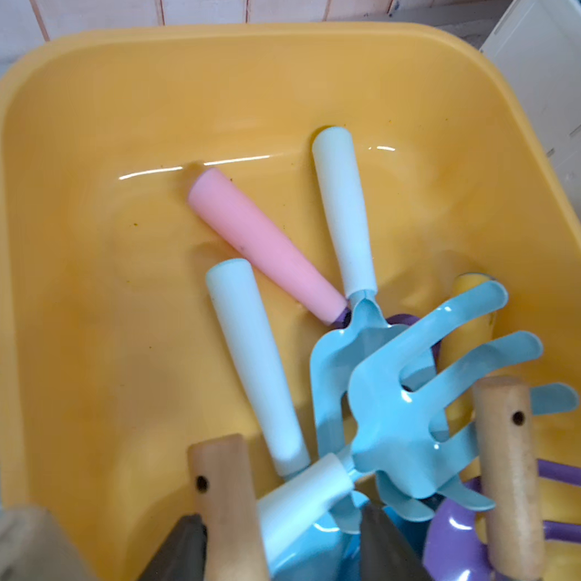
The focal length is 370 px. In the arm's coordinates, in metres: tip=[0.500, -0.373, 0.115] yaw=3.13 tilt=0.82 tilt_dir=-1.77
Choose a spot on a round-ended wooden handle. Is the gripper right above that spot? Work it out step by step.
Round-ended wooden handle: pixel (503, 416)
Going straight down, the gripper lands at: (253, 499)
Gap right in the picture: about 0.095 m
Gap up in the picture: about 0.028 m
Picture right, in the arm's axes = (cos(yaw), sin(yaw)) = (cos(3.13), sin(3.13)) = (-1.000, 0.012)
Picture up, in the arm's axes = (-sin(yaw), cos(yaw)) = (-0.012, -1.000)
Move = gap right * picture right + gap up * picture up = 0.095 * (-1.000, 0.012) + 0.028 * (-0.012, -1.000) = (-0.095, -0.027) m
Goal = tip + move = (0.500, -0.373) + (-0.095, -0.027) = (0.405, -0.400) m
Distance to move = sqrt((-0.095)^2 + (-0.027)^2) = 0.099 m
Lined up (within 0.02 m)? 0.099 >= 0.02, so no
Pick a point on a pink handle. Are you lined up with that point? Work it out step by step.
Pink handle: pixel (226, 208)
Going straight down, the gripper lands at: (253, 499)
Gap right in the picture: about -0.016 m
Gap up in the picture: about 0.121 m
Picture right, in the arm's axes = (cos(yaw), sin(yaw)) = (cos(3.13), sin(3.13)) = (-1.000, 0.012)
Picture up, in the arm's axes = (-sin(yaw), cos(yaw)) = (-0.012, -1.000)
Move = gap right * picture right + gap up * picture up = -0.016 * (-1.000, 0.012) + 0.121 * (-0.012, -1.000) = (0.015, -0.121) m
Goal = tip + move = (0.500, -0.373) + (0.015, -0.121) = (0.515, -0.494) m
Distance to move = sqrt(0.015^2 + (-0.121)^2) = 0.122 m
Lined up (within 0.02 m)? 0.122 >= 0.02, so no
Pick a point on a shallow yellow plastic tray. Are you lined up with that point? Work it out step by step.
Shallow yellow plastic tray: pixel (115, 107)
Going straight down, the gripper lands at: (253, 499)
Gap right in the picture: about -0.066 m
Gap up in the picture: about 0.148 m
Picture right, in the arm's axes = (cos(yaw), sin(yaw)) = (cos(3.13), sin(3.13)) = (-1.000, 0.012)
Picture up, in the arm's axes = (-sin(yaw), cos(yaw)) = (-0.012, -1.000)
Move = gap right * picture right + gap up * picture up = -0.066 * (-1.000, 0.012) + 0.148 * (-0.012, -1.000) = (0.064, -0.149) m
Goal = tip + move = (0.500, -0.373) + (0.064, -0.149) = (0.564, -0.522) m
Distance to move = sqrt(0.064^2 + (-0.149)^2) = 0.162 m
Lined up (within 0.02 m)? 0.162 >= 0.02, so no
